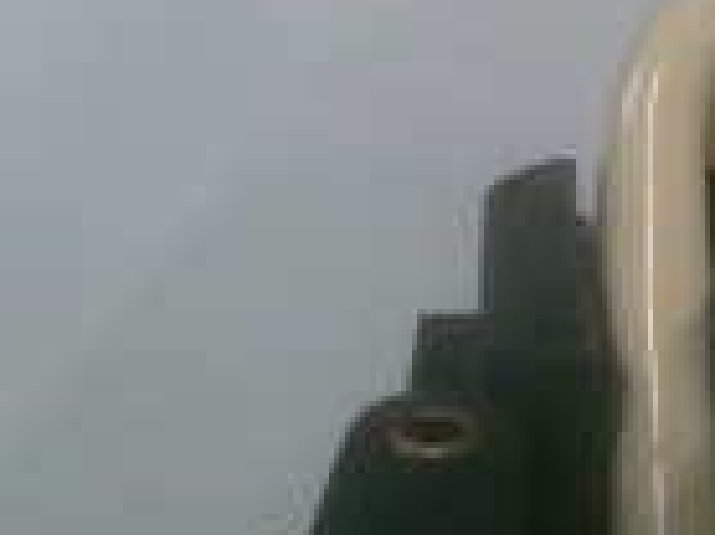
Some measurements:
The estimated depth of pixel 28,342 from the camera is 9.3 in.
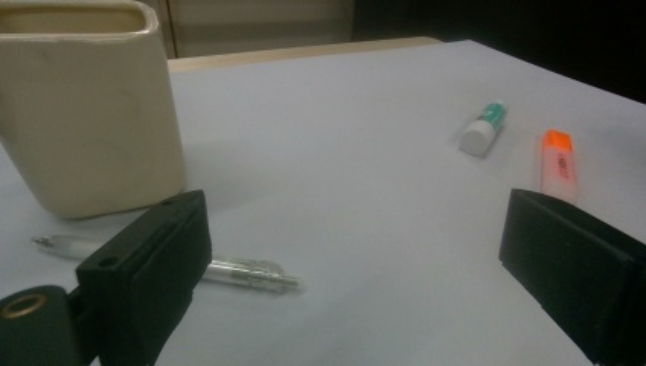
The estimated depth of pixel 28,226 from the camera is 7.8 in.
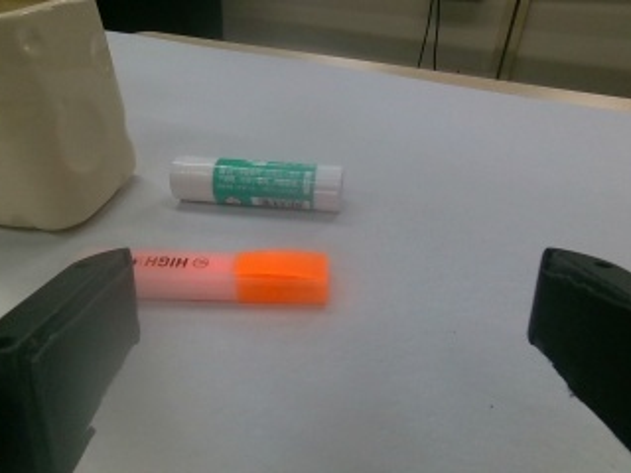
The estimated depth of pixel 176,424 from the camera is 5.6 in.
